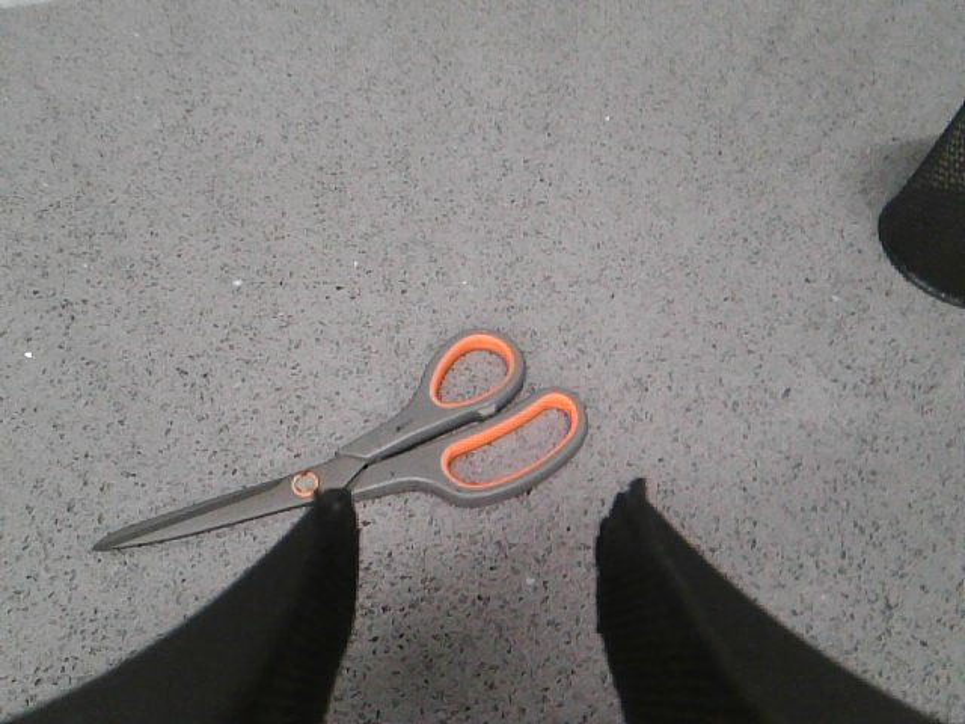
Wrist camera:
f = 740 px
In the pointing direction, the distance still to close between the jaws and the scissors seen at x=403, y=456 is 17 cm.
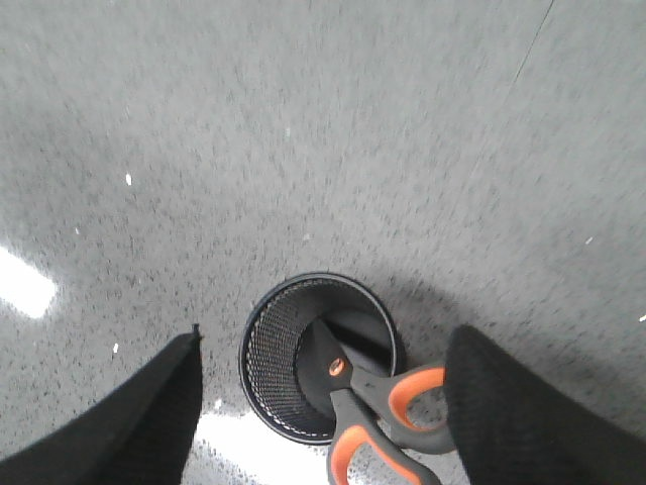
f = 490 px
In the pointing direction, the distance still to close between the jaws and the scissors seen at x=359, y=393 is 9 cm.
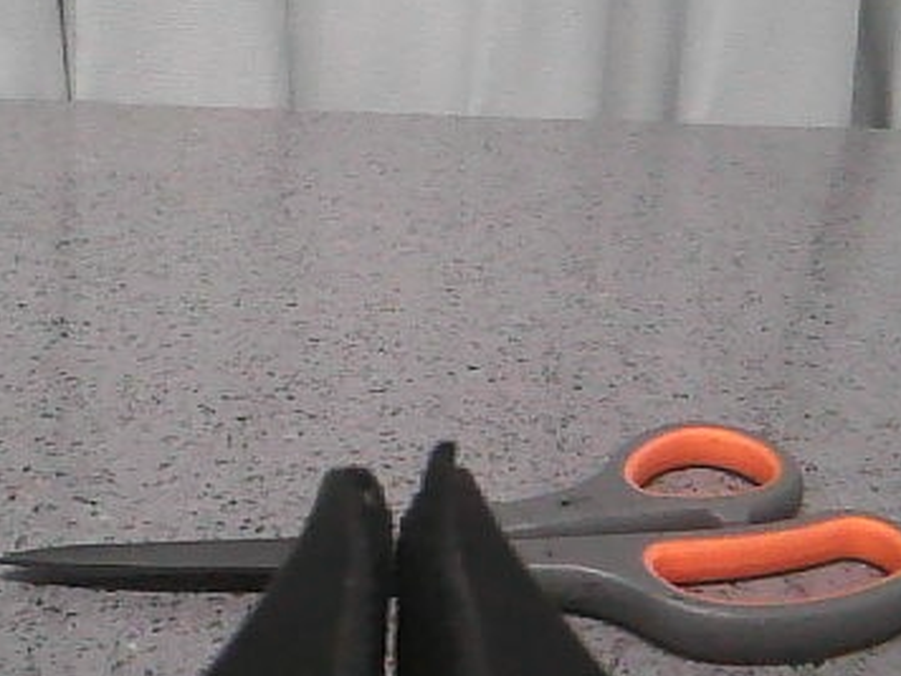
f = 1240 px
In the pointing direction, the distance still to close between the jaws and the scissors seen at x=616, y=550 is 13 cm.
